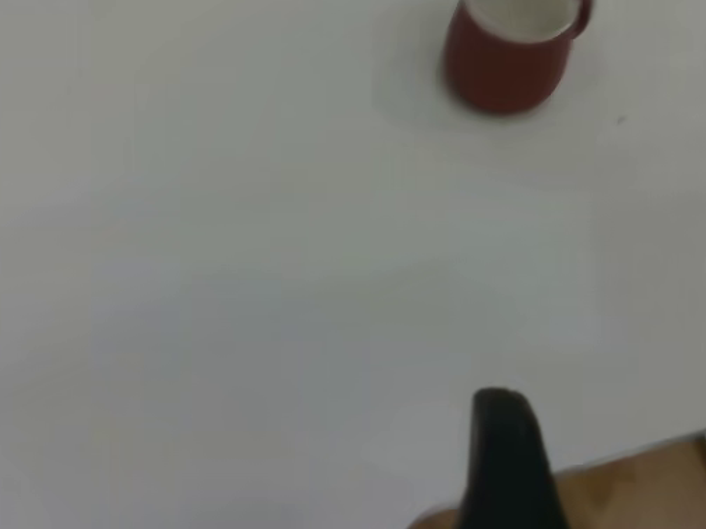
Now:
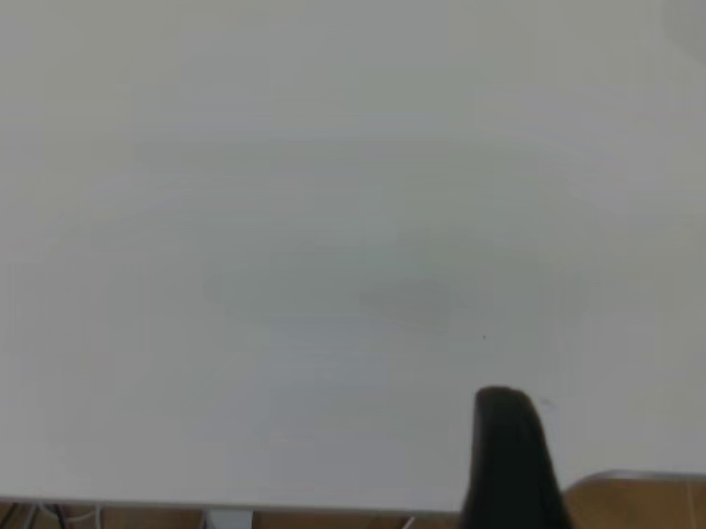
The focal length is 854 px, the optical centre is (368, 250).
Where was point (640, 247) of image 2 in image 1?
[407, 301]
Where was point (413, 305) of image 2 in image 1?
[225, 411]
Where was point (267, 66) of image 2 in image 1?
[26, 218]
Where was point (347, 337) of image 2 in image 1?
[171, 460]
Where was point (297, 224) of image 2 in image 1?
[95, 365]
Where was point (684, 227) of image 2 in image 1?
[438, 275]
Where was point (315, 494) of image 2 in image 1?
out of view
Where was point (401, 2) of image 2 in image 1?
[142, 126]
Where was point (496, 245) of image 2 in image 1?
[286, 334]
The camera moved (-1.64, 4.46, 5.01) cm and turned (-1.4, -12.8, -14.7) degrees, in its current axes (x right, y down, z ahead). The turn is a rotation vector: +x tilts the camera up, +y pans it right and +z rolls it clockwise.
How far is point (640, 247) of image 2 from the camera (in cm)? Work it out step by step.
In image 1: (407, 301)
Lens distortion: small
Corrected for the turn = (407, 301) rotated by (1.4, 12.8, 14.7) degrees = (589, 315)
Parallax in y = 315 - 247 = 68 px
Pixels from centre = 315 - 250 = 65 px
Depth = (focal length * move down - pixels from centre * move ahead) / parallax = (854 * 4.46 - 65 * 5.01) / 68 = (3808.84 - 325.65) / 68 = 3483.19 / 68 = 51.2 cm
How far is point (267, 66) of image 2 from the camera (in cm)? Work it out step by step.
In image 1: (26, 218)
Lens distortion: small
Corrected for the turn = (26, 218) rotated by (1.4, 12.8, 14.7) degrees = (250, 142)
Parallax in y = 142 - 66 = 76 px
Pixels from centre = 142 - 250 = -108 px
Depth = (focal length * move down - pixels from centre * move ahead) / parallax = (854 * 4.46 - (-108) * 5.01) / 76 = (3808.84 - (-541.08)) / 76 = 4349.92 / 76 = 57.2 cm
